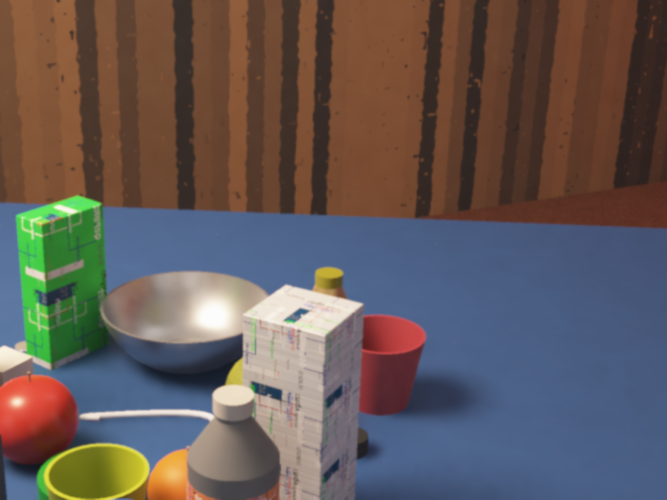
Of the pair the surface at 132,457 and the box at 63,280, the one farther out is the box at 63,280.
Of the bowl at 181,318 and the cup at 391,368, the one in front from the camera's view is the cup.
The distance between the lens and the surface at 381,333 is 1148 millimetres.
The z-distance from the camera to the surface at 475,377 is 1188 millimetres.
